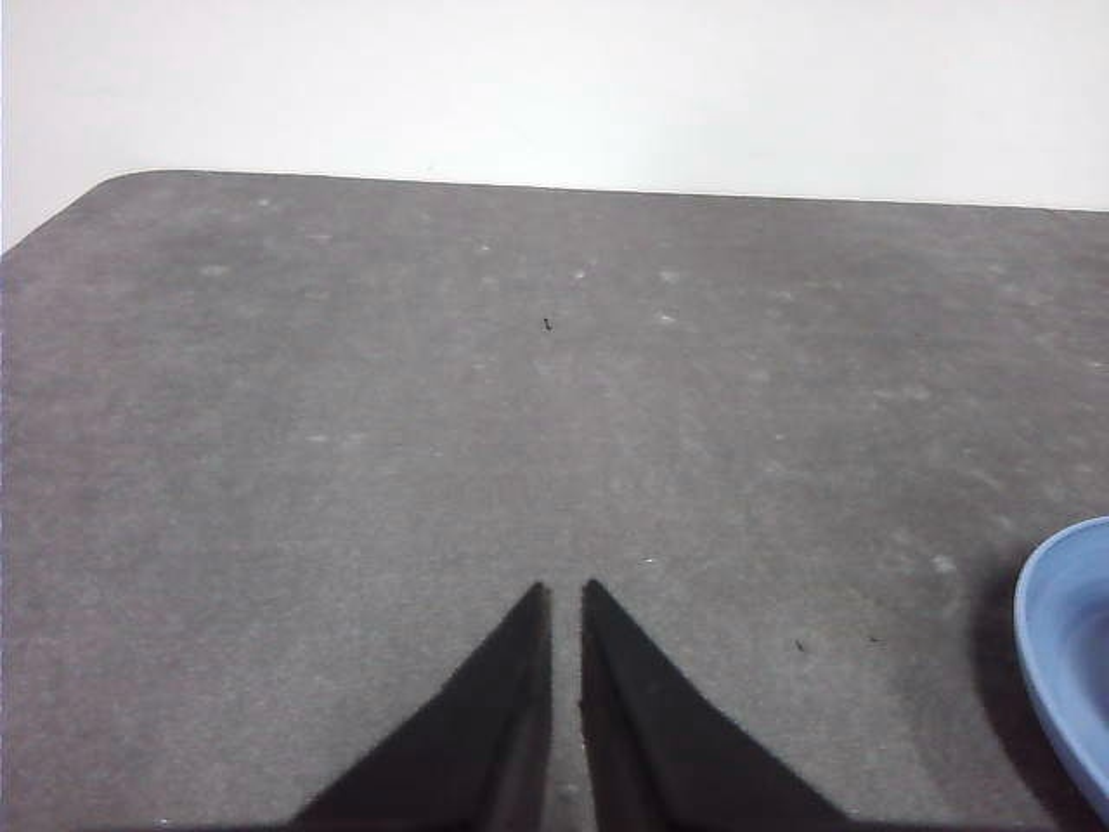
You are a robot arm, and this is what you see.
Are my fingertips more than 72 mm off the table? yes
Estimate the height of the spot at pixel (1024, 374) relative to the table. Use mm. 0 mm
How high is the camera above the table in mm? 211 mm
